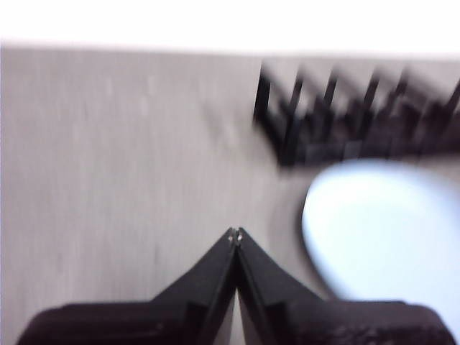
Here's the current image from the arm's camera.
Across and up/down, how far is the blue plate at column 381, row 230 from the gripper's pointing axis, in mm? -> Right: 137 millimeters, down: 86 millimeters
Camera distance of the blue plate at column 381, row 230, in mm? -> About 307 millimeters
